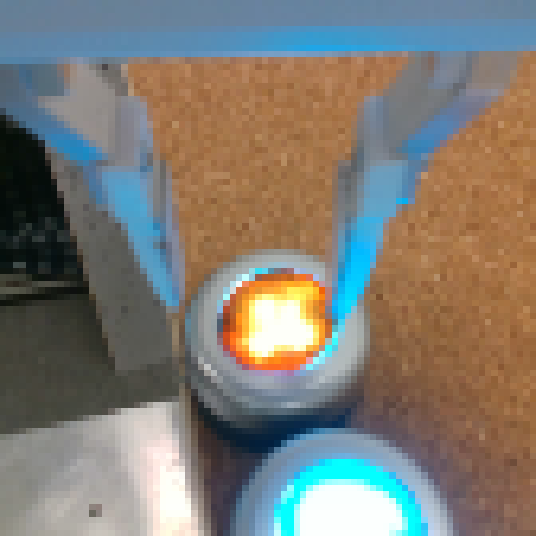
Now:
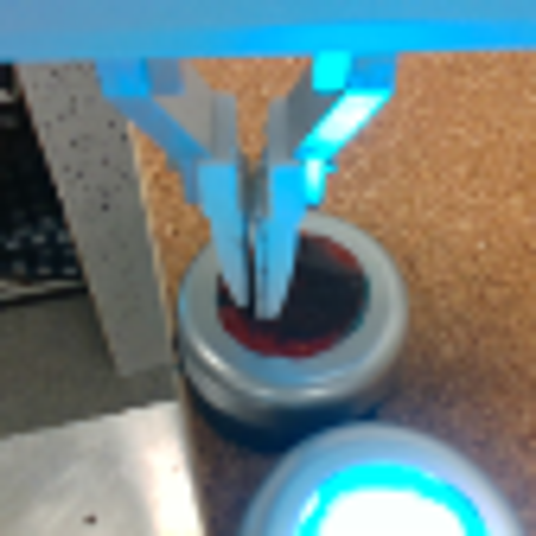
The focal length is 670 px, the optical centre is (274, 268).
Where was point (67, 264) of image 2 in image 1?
[66, 263]
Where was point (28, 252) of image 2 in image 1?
[29, 251]
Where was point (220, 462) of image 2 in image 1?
[217, 458]
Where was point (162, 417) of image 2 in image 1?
[162, 417]
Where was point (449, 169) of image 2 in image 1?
[414, 210]
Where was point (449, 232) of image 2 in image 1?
[412, 267]
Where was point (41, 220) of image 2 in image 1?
[42, 219]
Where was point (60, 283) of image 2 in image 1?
[60, 282]
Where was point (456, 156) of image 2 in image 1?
[420, 199]
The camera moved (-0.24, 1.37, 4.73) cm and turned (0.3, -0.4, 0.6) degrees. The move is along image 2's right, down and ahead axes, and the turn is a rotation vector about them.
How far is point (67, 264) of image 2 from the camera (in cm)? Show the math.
In image 1: (66, 263)
Lens distortion: small
Without the rotation = (66, 263) rotated by (-0.3, 0.4, -0.6) degrees = (71, 269)
Parallax in y = 269 - 264 = 5 px, too small to triangulate
Estimated depth ≈ 168.5 cm
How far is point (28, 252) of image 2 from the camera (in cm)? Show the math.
In image 1: (29, 251)
Lens distortion: small
Without the rotation = (29, 251) rotated by (-0.3, 0.4, -0.6) degrees = (34, 257)
Parallax in x = 34 - 28 = 6 px, too small to triangulate
Estimated depth ≈ 165.9 cm
